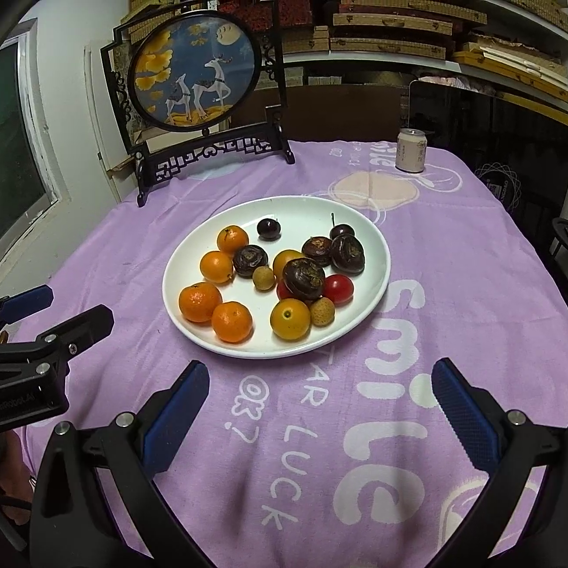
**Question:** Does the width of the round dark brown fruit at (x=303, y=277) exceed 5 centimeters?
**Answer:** No.

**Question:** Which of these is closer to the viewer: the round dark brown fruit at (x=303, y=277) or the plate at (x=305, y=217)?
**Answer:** The round dark brown fruit.

